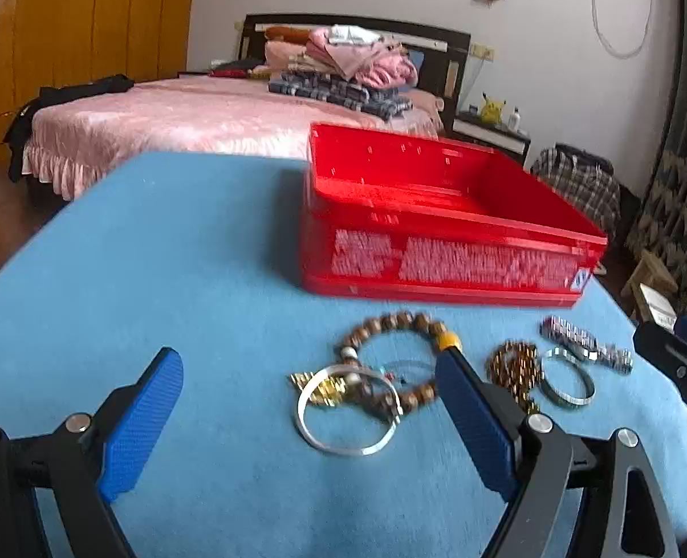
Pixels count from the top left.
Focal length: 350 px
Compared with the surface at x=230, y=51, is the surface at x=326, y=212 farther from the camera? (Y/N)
N.

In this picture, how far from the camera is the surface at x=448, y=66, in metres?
1.94 m.

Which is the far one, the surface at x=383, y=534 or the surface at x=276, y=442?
The surface at x=276, y=442.

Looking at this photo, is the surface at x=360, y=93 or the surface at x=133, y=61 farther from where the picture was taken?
The surface at x=133, y=61.

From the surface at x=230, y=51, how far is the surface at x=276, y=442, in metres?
3.45 m.

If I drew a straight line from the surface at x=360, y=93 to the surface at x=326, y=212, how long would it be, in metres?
1.27 m.

